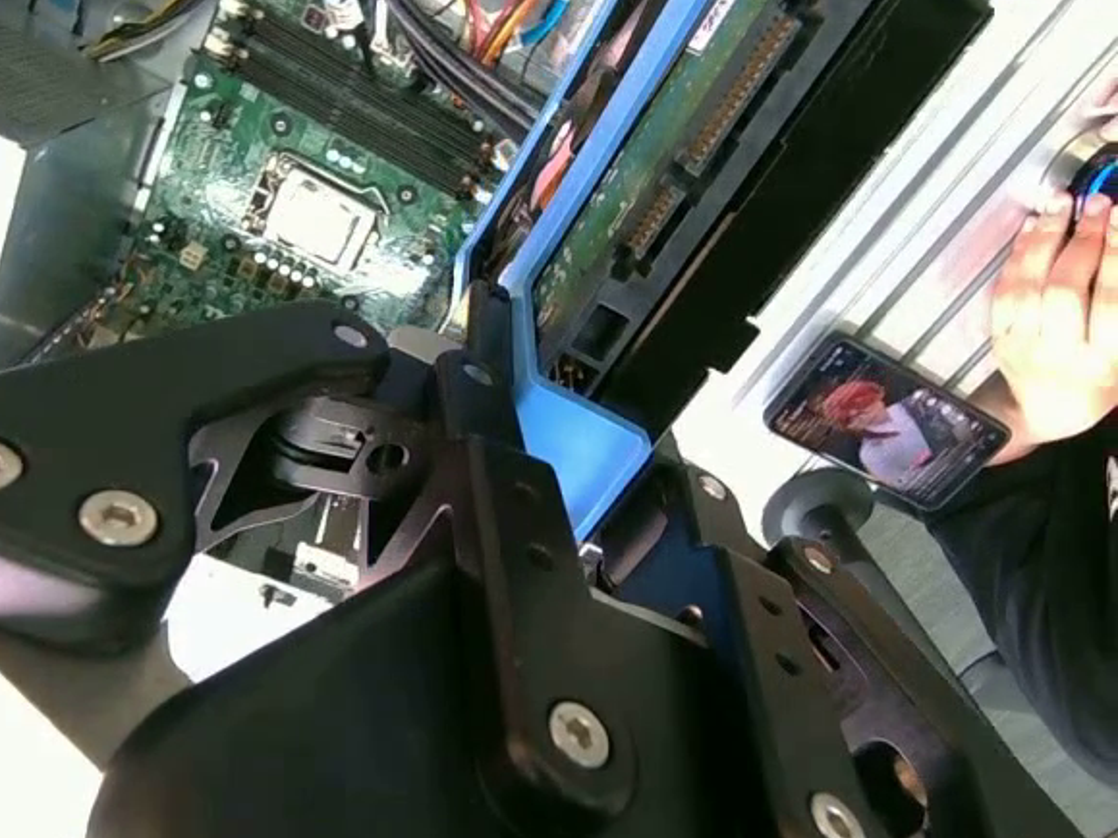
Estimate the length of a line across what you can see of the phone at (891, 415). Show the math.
Actual size ≈ 7.9 cm
Endpoints: (861, 474), (914, 373)
Apparent size = sqrt((914 - 861)^2 + (474 - 373)^2) = 114 px
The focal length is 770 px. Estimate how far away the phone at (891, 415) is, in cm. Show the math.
Distance from the camera = focal length * actual size / apparent size = 770 * 7.9 / 114 = 53.4 cm
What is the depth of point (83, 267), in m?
0.403
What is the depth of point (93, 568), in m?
0.063
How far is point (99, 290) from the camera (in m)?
0.446
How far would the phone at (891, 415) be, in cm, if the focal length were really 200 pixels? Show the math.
Distance from the camera = focal length * actual size / apparent size = 200 * 7.9 / 114 = 13.9 cm
